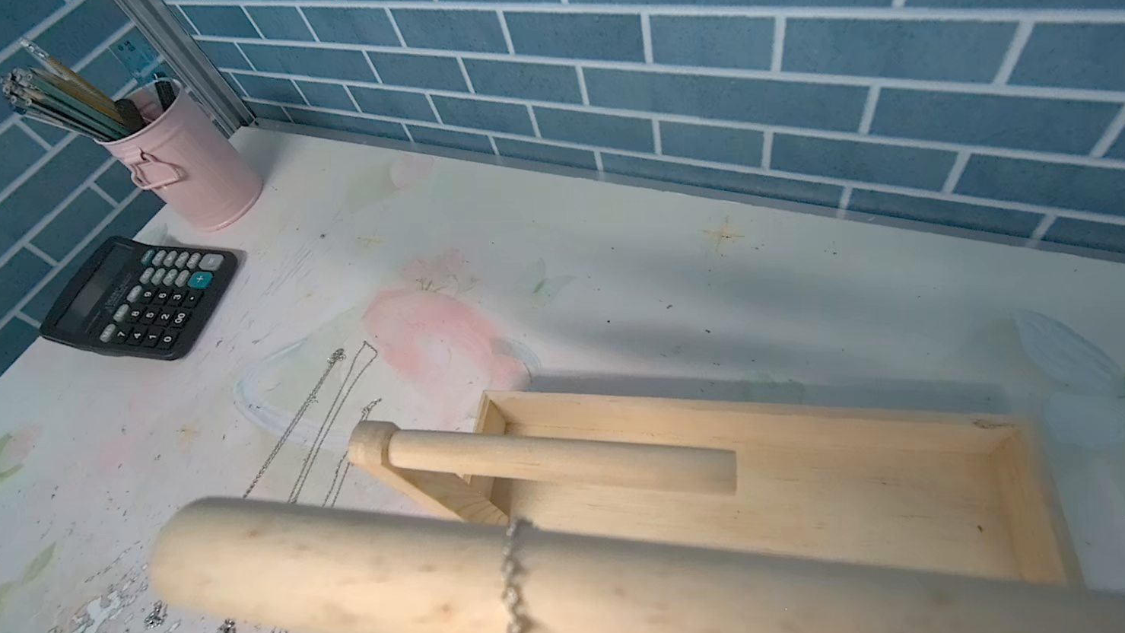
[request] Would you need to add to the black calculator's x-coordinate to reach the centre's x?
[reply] yes
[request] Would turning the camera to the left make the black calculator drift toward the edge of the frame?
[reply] no
